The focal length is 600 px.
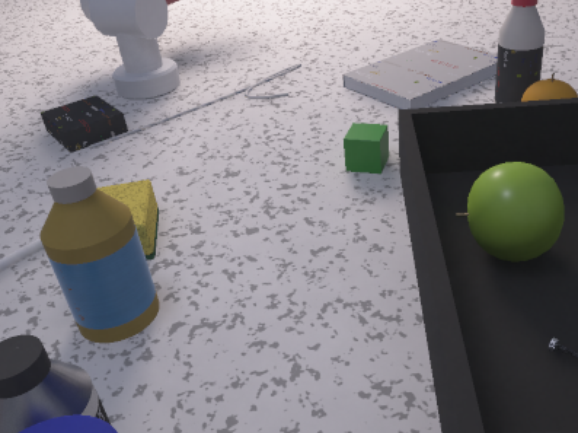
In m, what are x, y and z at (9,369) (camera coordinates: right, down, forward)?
(-0.135, 0.074, 0.309)

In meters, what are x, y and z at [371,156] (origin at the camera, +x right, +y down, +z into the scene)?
(0.090, -0.065, 0.643)

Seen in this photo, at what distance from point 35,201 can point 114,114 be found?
168 millimetres

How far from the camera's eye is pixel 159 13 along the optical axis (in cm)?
88.2

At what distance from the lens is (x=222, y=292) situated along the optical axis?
1.708 feet

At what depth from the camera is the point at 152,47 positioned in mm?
897

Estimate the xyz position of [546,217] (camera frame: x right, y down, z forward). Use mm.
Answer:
(199, 1, 447)

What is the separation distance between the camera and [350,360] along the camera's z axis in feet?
1.43

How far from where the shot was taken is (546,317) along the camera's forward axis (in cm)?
44.0

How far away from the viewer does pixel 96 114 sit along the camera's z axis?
80.7 cm

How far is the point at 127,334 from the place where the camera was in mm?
488

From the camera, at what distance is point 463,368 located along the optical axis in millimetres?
322

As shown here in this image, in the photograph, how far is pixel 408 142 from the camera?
0.55 metres
